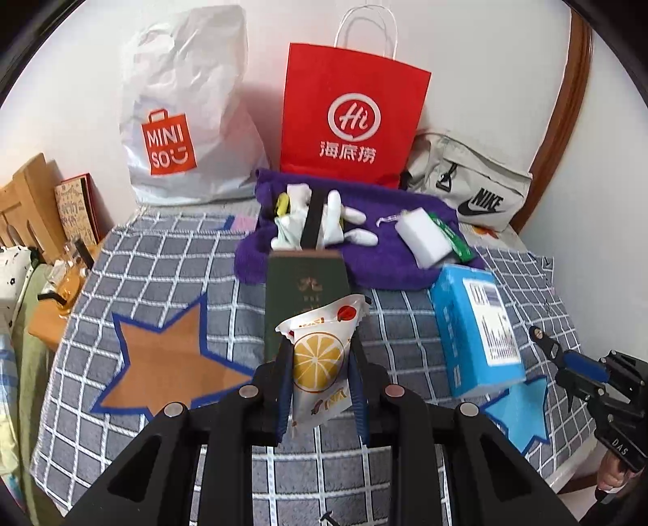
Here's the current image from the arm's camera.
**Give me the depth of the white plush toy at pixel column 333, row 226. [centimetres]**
31.8

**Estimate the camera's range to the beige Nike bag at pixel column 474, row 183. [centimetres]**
40.0

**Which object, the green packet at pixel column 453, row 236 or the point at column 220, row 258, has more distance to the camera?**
green packet at pixel column 453, row 236

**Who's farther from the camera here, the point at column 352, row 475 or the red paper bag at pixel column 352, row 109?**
red paper bag at pixel column 352, row 109

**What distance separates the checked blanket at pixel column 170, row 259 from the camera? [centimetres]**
29.3

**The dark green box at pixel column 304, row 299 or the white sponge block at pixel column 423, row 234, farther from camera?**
white sponge block

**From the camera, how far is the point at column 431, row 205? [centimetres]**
42.7

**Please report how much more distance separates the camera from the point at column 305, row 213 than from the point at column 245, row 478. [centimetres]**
26.7

